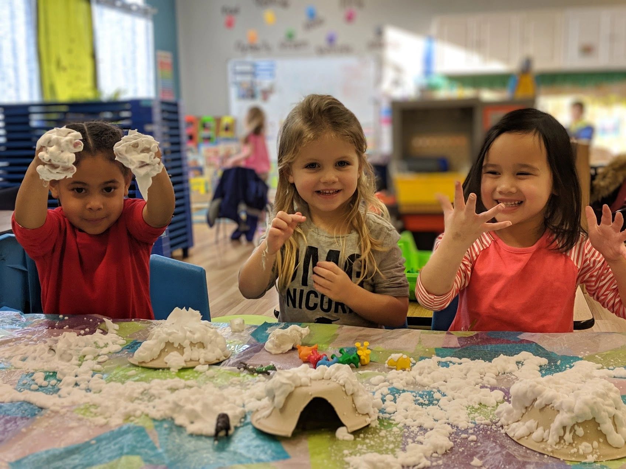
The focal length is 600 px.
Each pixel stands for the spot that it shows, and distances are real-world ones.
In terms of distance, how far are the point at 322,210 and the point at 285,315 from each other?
21 centimetres

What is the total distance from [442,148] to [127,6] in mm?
3611

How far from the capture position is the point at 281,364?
0.80 meters

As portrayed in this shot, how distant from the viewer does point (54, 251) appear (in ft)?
3.56

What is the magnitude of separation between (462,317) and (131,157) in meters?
0.63

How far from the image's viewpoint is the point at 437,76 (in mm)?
6027

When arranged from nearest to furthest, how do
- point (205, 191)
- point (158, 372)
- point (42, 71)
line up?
point (158, 372), point (205, 191), point (42, 71)

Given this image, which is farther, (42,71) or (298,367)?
(42,71)

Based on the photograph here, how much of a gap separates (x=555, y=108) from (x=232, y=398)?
6135 mm

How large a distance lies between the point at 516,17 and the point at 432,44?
823 millimetres

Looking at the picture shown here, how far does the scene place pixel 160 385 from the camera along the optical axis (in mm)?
728

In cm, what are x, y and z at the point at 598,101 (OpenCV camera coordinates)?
(287, -133, 602)

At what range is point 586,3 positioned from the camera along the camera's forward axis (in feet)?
19.1

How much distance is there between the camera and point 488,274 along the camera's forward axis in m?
1.05

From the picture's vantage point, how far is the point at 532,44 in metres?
5.82

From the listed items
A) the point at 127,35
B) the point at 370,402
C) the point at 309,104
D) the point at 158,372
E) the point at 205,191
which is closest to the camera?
the point at 370,402

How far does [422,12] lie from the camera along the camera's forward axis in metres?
6.00

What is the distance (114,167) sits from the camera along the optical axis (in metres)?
1.05

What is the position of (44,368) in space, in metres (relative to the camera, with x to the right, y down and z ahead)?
(-0.36, 0.18, 0.80)

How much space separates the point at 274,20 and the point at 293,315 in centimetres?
569

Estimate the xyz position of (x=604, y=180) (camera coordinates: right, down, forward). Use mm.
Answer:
(909, -168, 1870)

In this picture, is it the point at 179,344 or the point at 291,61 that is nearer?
the point at 179,344

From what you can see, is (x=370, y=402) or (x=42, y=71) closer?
(x=370, y=402)
